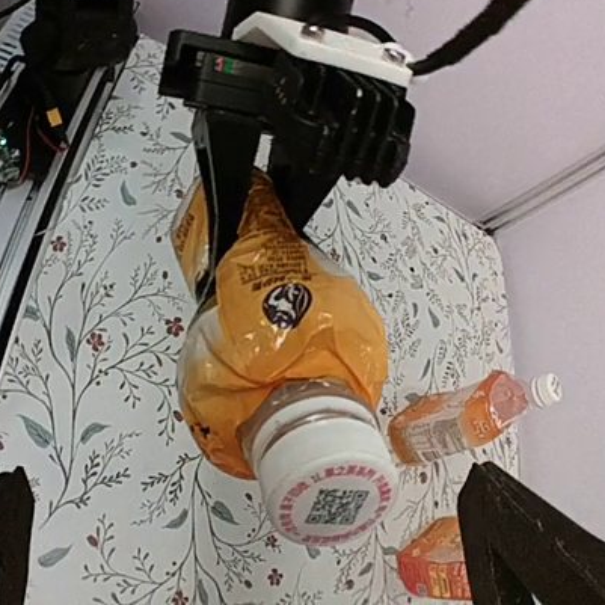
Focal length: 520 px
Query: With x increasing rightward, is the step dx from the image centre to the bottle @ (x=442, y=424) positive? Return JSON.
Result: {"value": "yes"}
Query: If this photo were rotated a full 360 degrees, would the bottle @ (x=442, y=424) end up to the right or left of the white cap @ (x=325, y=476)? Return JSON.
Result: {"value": "right"}
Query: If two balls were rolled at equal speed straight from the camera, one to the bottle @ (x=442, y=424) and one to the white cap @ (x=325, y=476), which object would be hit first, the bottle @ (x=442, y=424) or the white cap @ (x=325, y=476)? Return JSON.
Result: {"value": "the white cap"}
